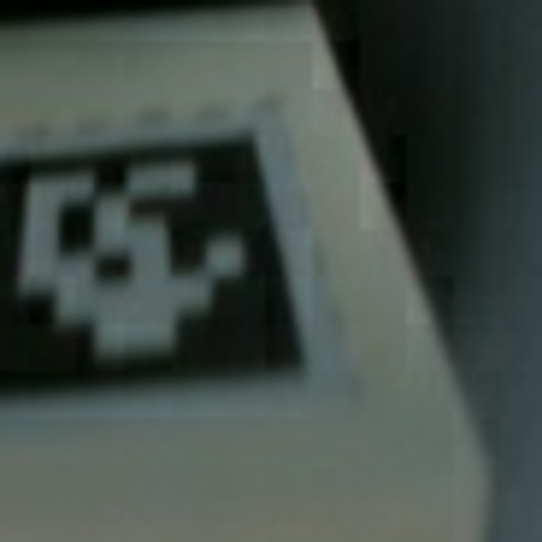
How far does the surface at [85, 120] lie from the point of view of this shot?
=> 74 millimetres
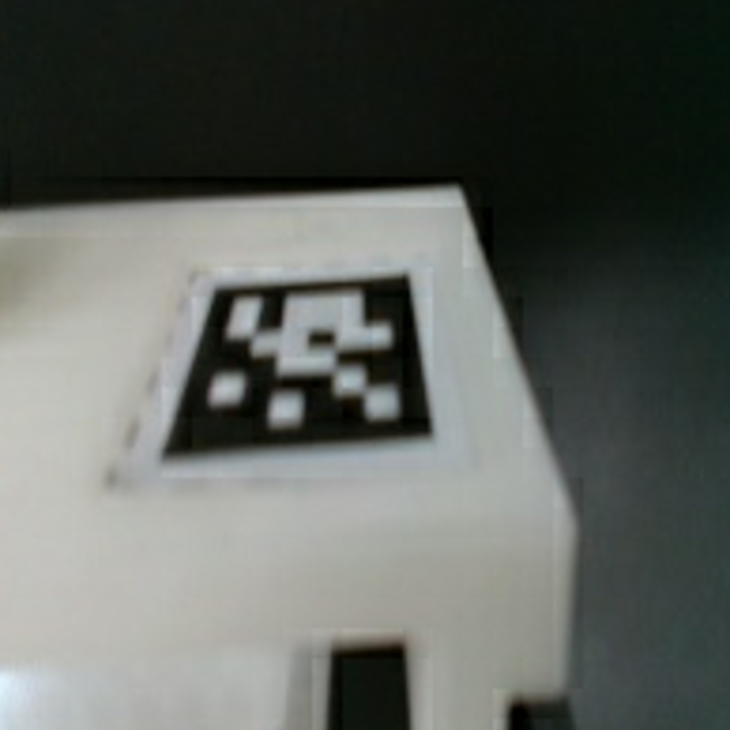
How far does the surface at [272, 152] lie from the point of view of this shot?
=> 78 millimetres
